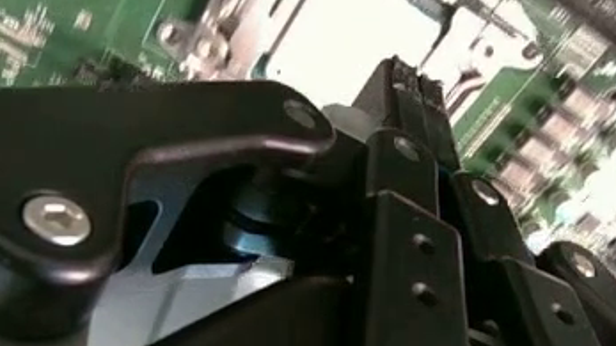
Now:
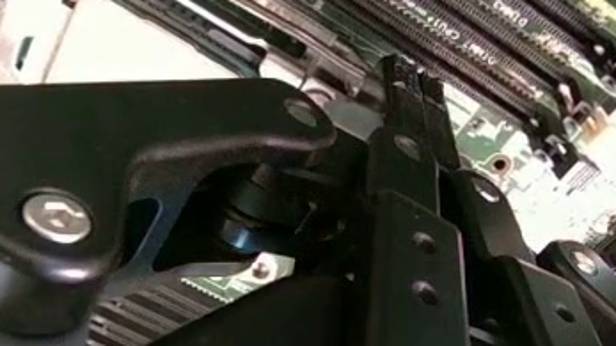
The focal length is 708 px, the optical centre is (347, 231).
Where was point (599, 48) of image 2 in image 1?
out of view
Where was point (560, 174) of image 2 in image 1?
out of view
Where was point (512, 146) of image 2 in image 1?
out of view
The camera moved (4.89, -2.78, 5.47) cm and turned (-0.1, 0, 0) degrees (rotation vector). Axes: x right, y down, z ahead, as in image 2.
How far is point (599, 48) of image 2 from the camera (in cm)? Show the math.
In image 1: out of view, so can't triangulate
Depth by eye: about 14.8 cm
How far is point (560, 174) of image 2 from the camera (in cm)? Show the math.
In image 1: out of view, so can't triangulate
Depth by eye: about 15.0 cm
